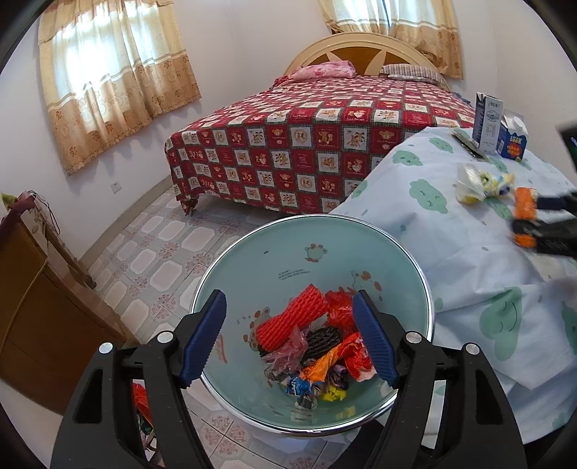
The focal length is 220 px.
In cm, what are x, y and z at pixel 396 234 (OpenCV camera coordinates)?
(12.7, -0.4, 24.1)

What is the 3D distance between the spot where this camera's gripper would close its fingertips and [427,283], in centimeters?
12.5

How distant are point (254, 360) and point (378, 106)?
0.77 m

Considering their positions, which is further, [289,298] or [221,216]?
[221,216]

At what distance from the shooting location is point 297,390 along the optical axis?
0.23 m

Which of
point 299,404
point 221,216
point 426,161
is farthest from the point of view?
point 221,216

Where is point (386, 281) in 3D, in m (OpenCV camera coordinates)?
(0.111, 0.050, 0.234)

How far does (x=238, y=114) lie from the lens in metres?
0.90

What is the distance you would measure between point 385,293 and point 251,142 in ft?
2.58

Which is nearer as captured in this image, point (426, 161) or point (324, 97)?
point (426, 161)

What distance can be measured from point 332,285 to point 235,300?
0.14 metres

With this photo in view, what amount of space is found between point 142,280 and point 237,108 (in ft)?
3.69

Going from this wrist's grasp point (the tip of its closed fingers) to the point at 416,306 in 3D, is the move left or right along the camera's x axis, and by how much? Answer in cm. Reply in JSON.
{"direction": "right", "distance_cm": 11.4}

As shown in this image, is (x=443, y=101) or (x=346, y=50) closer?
(x=443, y=101)

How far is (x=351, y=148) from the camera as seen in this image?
2.175 ft

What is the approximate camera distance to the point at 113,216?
1469 mm

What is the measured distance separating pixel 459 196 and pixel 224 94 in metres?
2.79

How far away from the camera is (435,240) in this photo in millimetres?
187

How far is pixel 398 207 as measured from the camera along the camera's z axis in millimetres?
240

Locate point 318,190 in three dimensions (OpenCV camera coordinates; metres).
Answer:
(0.115, -0.184, 0.852)

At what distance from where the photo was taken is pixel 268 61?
7.150ft

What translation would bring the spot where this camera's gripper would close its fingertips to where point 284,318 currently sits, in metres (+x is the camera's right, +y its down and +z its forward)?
(-0.006, 0.072, 0.150)

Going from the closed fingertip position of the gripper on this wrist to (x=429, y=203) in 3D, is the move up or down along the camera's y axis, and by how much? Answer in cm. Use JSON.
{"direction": "up", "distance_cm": 7.3}

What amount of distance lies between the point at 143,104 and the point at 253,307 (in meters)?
2.02

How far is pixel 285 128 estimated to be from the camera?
2.376 feet

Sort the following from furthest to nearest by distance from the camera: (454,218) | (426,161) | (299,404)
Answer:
1. (426,161)
2. (299,404)
3. (454,218)

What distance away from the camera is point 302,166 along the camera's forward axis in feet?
2.65
